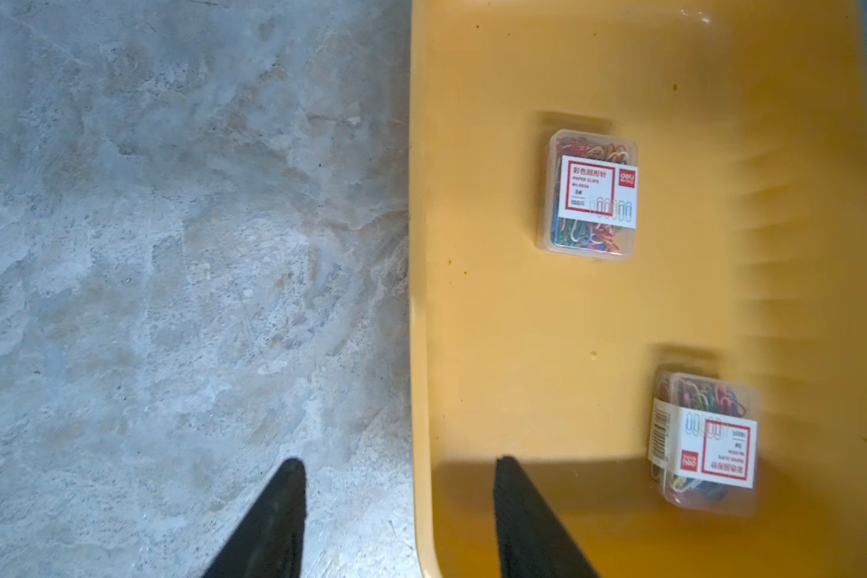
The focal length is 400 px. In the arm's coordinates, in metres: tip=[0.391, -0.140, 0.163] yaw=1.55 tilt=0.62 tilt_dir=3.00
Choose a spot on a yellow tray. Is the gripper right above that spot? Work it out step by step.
Yellow tray: at (647, 14)
Going straight down, the gripper lands at: (376, 372)
Error right in the picture ≈ 0.187 m
Error up in the picture ≈ 0.227 m
Picture right, in the arm's axes = (cos(yaw), sin(yaw)) = (cos(1.55), sin(1.55)) = (0.021, 1.000)
Picture up, in the arm's axes = (-sin(yaw), cos(yaw)) = (-1.000, 0.021)
Move = error right × picture right + error up × picture up = 0.187 × (0.021, 1.000) + 0.227 × (-1.000, 0.021) = (-0.223, 0.192) m
New position = tip + move = (0.391, -0.140) + (-0.223, 0.192) = (0.168, 0.052) m
Length of the move = √((-0.223)² + 0.192²) = 0.294 m
Lined up (within 0.02 m)? 0.294 ≥ 0.02, so no
